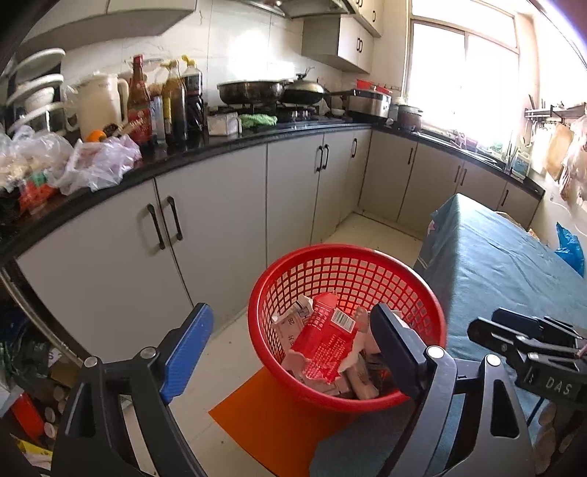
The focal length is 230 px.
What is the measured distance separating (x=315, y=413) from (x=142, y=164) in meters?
0.568

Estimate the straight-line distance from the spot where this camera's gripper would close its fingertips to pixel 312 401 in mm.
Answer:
84

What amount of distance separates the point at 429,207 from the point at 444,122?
938mm

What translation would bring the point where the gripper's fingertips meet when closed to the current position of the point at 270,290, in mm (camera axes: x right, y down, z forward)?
(-24, 17, 115)

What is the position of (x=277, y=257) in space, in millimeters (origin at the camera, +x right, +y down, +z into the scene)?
(-68, 63, 1079)

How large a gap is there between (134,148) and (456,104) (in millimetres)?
2368

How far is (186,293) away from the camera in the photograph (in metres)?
0.660

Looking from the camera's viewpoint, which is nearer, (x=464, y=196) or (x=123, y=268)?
(x=123, y=268)

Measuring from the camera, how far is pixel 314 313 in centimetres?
19.8

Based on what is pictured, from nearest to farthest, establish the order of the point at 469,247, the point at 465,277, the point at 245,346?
the point at 465,277 < the point at 469,247 < the point at 245,346

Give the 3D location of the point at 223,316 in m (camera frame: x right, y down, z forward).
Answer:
(-0.289, 0.304, 0.886)

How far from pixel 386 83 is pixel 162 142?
207.6 cm

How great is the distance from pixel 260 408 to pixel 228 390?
23.61 inches

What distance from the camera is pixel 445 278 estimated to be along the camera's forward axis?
286 mm

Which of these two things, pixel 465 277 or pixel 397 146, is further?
pixel 397 146

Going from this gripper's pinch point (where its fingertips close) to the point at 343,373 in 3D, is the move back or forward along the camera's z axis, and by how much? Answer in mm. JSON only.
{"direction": "forward", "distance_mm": 63}

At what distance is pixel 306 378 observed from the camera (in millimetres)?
186

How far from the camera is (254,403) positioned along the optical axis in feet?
0.891

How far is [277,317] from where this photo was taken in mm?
246

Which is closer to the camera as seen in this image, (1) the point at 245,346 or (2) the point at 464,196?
(2) the point at 464,196

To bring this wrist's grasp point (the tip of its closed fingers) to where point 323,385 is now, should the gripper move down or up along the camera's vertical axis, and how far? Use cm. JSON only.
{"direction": "down", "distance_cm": 10.1}

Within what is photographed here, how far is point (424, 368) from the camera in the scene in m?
0.061

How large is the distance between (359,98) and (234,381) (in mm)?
1892

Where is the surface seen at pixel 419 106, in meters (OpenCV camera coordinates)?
(1.210, -1.311, 1.603)

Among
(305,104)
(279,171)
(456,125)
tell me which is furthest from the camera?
(456,125)

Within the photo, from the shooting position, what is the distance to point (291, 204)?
3.213 feet

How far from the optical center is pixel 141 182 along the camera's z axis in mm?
398
